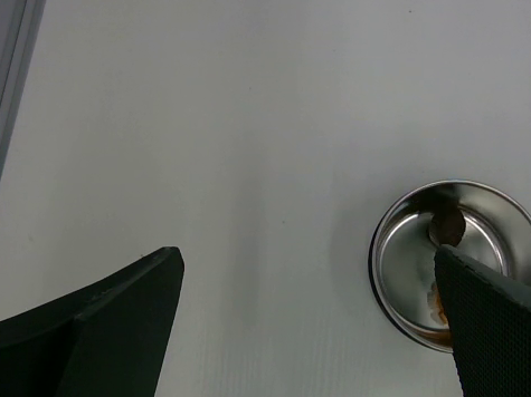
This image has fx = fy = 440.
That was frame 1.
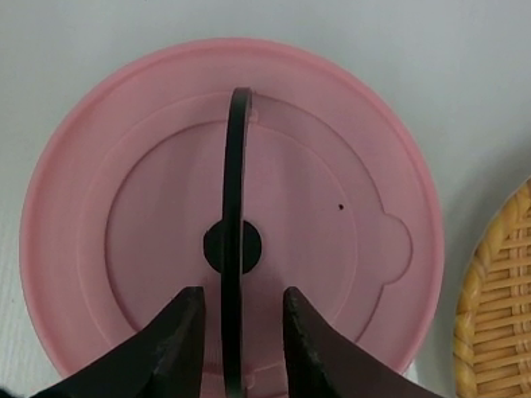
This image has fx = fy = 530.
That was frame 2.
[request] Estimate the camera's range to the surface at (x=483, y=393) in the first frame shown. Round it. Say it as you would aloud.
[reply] Ten centimetres.
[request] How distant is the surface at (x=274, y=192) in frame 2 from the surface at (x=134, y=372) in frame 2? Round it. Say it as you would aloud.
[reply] Ten centimetres.
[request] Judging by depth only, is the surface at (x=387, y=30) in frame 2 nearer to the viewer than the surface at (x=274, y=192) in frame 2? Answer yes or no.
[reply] No.
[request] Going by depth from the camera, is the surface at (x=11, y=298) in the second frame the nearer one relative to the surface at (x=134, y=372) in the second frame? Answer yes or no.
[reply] No.
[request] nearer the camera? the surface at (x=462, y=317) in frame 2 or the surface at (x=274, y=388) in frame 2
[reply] The surface at (x=274, y=388) in frame 2.
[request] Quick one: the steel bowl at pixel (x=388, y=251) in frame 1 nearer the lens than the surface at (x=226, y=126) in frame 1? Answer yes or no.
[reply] Yes.
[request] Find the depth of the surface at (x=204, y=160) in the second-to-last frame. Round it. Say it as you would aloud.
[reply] Forty centimetres.
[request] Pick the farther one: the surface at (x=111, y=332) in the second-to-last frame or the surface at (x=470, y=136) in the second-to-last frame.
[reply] The surface at (x=470, y=136) in the second-to-last frame.
